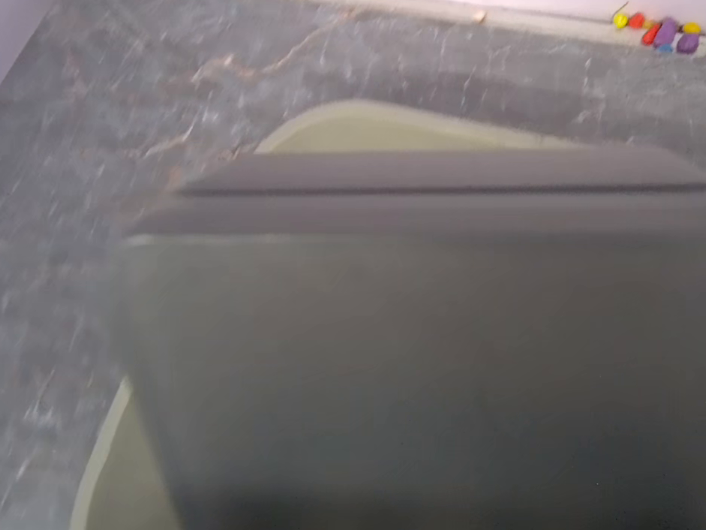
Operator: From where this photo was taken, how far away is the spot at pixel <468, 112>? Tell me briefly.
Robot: From the lens, the spot at pixel <468, 112> is about 303 mm away.
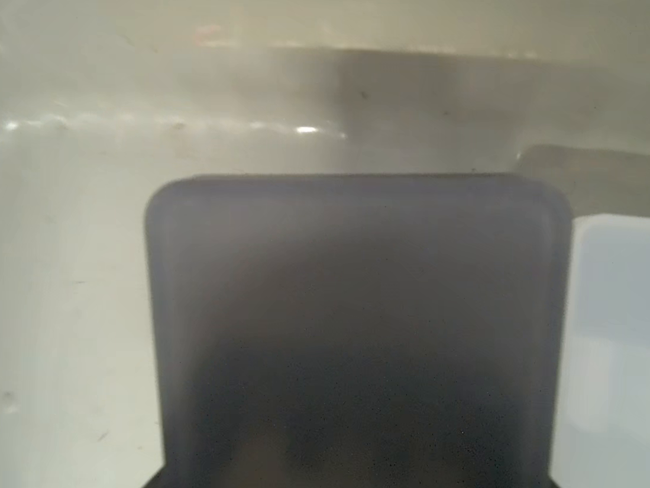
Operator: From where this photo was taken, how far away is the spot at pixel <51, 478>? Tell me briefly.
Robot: From the lens, the spot at pixel <51, 478> is about 148 mm away.
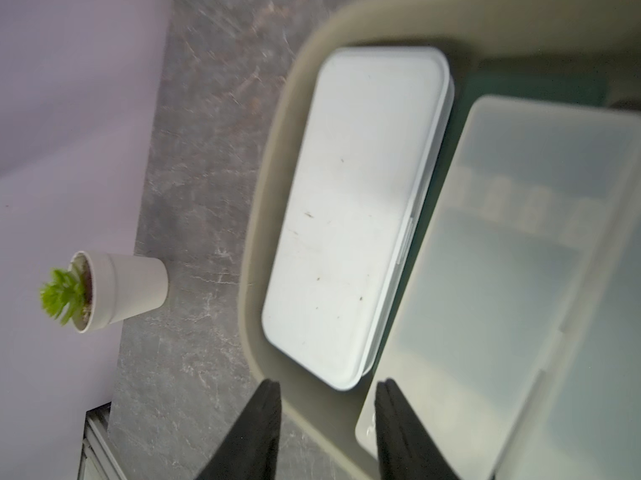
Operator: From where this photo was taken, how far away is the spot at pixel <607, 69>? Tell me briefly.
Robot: From the lens, the spot at pixel <607, 69> is about 135 mm away.
